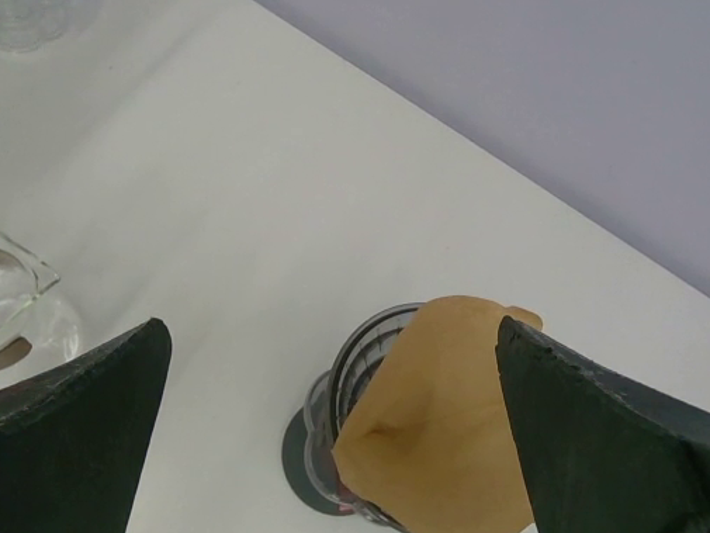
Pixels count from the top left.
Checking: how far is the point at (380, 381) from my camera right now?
about 22.0cm
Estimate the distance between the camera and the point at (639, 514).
about 8.2cm
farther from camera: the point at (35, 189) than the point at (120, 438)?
yes
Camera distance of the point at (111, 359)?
about 11.1cm
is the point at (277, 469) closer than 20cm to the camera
no
